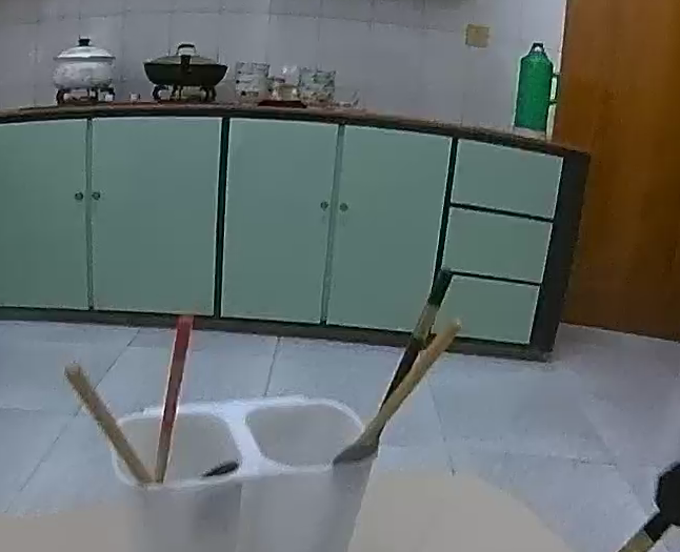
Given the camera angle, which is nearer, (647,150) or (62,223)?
(62,223)

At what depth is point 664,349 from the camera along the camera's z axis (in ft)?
8.52

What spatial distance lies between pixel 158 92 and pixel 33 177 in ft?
1.76

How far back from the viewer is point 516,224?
2088 mm

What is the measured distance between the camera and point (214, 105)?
6.570ft

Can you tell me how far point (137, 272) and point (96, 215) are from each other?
0.25 m

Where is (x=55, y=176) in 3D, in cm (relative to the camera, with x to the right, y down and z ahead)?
(-95.0, -37.8, 204.5)

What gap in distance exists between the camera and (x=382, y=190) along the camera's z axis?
2.06m

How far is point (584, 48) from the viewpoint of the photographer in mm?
2446

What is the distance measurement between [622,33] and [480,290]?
134.8 centimetres

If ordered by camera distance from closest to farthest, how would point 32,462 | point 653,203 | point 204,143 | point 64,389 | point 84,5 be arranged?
point 32,462, point 64,389, point 204,143, point 84,5, point 653,203

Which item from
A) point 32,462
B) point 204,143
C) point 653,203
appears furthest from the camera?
point 653,203

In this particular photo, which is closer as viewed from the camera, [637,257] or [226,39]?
[226,39]

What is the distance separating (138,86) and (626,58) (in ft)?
6.56

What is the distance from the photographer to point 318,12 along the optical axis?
95.46 inches

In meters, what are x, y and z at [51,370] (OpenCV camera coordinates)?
(-0.860, 0.255, 1.781)

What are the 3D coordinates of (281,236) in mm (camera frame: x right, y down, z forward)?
(-188, -133, 2110)

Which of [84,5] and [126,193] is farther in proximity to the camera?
[84,5]

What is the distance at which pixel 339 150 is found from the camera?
6.659 feet

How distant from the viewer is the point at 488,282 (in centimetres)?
214.3

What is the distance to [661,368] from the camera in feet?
7.81

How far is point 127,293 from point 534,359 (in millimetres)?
1443

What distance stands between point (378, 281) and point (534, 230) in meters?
0.55
